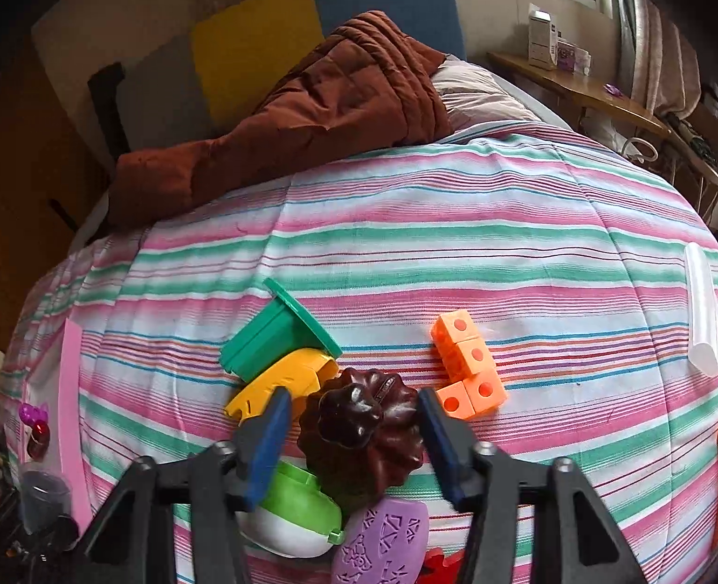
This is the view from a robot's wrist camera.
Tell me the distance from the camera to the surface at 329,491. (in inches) It's about 4.2 in away.
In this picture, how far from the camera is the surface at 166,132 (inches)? Approximately 26.4 in.
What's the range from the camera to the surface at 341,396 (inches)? 3.9 in.
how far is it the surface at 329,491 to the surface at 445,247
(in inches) Somewhere around 7.1 in.
